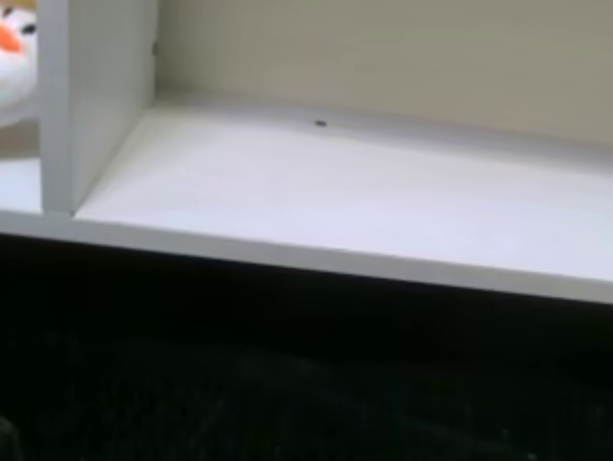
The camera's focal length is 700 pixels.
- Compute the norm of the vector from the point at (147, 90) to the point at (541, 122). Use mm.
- The distance is about 277 mm.
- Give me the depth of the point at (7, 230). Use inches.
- The point at (7, 230) sits about 12.4 in away.
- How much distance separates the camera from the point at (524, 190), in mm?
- 411 mm.
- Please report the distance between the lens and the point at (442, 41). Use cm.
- It's about 47.0 cm away.
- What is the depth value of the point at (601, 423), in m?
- 0.375 m or so.
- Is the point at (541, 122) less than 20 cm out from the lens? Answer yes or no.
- no
